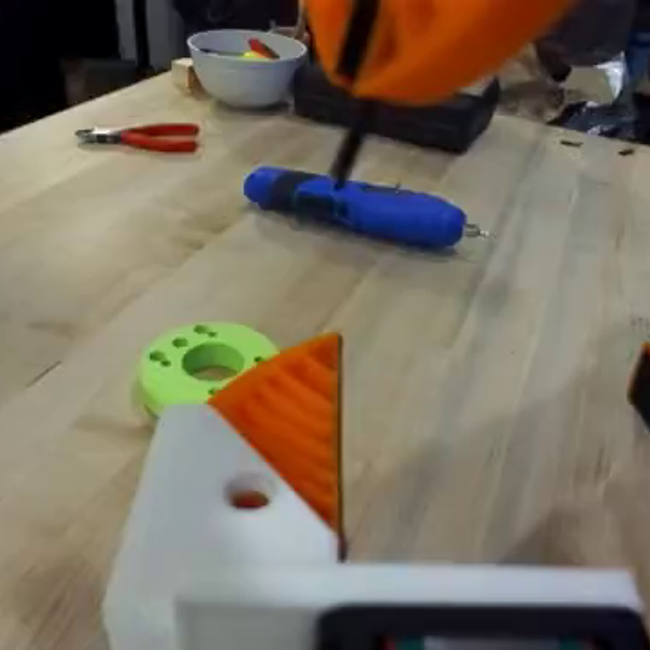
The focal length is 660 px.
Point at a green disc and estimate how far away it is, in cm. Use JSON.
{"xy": [203, 352], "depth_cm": 42.3}
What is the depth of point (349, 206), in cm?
58.2
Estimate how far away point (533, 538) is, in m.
0.35
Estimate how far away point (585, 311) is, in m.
0.53
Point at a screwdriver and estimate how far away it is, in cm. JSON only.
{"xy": [407, 217], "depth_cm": 57.0}
